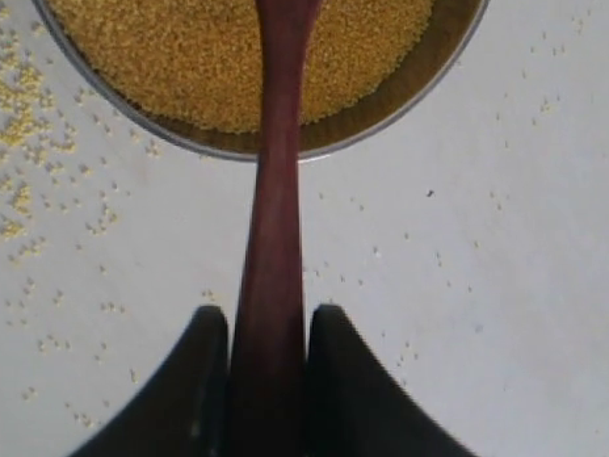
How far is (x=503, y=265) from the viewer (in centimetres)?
31.7

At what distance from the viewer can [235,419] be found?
0.101 metres

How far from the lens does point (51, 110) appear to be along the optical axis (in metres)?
0.222

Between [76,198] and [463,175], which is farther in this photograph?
[463,175]

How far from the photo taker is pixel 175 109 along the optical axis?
19.0 centimetres

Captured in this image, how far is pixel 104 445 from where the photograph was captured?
2.92 inches

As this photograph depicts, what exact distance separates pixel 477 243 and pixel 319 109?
0.132m

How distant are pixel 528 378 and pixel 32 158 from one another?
0.262 metres

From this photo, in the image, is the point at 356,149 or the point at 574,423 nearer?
the point at 356,149

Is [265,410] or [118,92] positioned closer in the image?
[265,410]

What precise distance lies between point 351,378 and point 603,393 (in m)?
0.323

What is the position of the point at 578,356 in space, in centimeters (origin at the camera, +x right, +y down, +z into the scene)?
(14.2, 6.6, 35.3)

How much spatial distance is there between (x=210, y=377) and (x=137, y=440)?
0.67 inches

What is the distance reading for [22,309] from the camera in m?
0.241

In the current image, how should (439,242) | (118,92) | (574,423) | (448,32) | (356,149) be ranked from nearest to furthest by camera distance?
(118,92), (448,32), (356,149), (439,242), (574,423)

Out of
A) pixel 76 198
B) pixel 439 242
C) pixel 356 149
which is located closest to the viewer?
pixel 76 198

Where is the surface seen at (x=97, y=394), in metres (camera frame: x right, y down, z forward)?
(-0.083, 0.066, 0.262)

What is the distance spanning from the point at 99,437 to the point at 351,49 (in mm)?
160

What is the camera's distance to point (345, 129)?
200 millimetres

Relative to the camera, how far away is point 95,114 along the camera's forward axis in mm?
228

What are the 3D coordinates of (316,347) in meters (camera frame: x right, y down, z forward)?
(0.002, 0.018, 0.102)

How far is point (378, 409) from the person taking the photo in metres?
0.085

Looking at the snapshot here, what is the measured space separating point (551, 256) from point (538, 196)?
3.4cm
